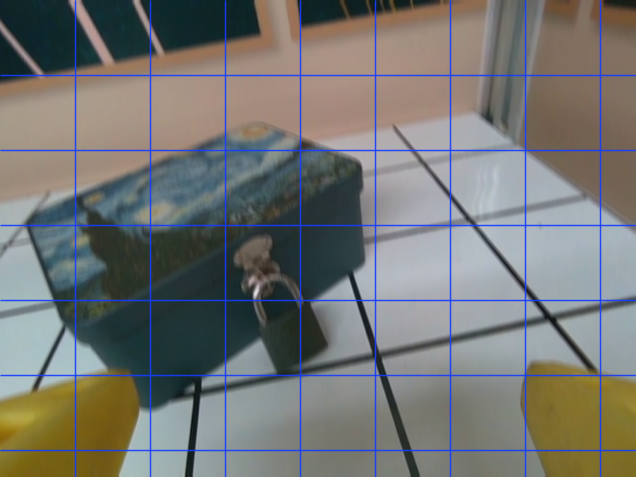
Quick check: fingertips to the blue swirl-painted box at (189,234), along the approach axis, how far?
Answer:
About 11.2 centimeters.
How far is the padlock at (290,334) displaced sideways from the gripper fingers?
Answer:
1.7 centimeters left.
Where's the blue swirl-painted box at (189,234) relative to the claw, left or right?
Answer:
Left.
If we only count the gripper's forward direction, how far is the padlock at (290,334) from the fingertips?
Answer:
About 9.6 centimeters.
